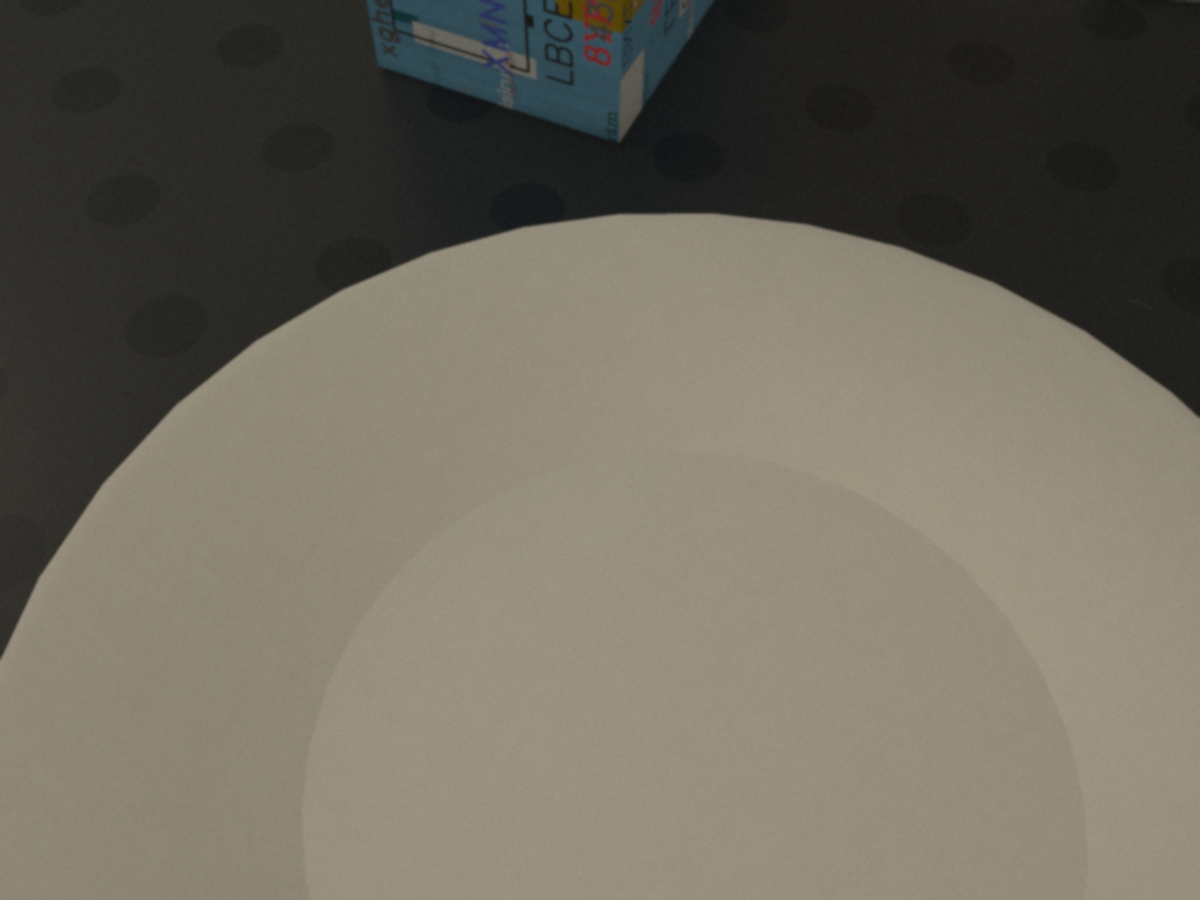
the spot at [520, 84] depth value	28.5 centimetres.
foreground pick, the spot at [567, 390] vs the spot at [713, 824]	The spot at [713, 824].
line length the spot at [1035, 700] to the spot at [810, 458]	5.9 centimetres.
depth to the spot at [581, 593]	21.5 centimetres.
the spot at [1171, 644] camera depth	20.3 centimetres.
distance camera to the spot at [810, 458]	23.1 centimetres.
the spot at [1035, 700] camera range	20.5 centimetres.
